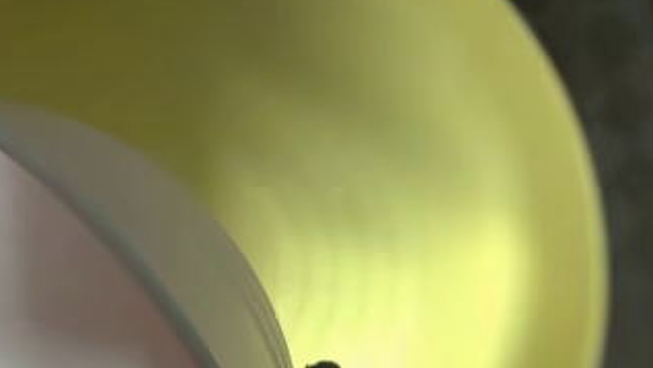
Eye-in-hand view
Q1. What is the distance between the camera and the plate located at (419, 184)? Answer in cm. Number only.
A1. 15.7

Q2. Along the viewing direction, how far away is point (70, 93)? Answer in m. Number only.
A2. 0.148

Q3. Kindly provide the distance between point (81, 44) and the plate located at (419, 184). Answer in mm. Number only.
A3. 84

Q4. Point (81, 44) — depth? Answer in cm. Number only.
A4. 14.7

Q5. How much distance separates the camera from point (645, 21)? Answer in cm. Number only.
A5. 16.7

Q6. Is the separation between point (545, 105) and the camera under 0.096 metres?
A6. no

